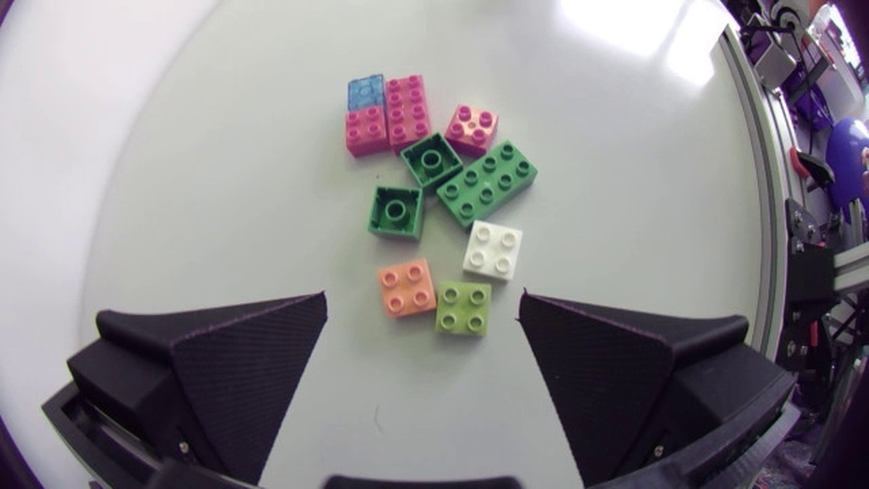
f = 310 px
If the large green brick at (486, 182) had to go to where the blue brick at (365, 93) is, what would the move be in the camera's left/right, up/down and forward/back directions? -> Left 8.7 cm, then up 7.9 cm, then forward 3.8 cm.
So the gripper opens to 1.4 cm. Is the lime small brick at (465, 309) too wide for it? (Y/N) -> Y.
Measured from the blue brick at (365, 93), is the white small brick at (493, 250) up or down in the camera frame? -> Down.
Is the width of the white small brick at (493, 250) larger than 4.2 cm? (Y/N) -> N.
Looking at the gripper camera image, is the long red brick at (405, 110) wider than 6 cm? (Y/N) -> N.
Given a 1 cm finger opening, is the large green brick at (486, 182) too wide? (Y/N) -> Y.
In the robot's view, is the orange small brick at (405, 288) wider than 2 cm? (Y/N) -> Y.
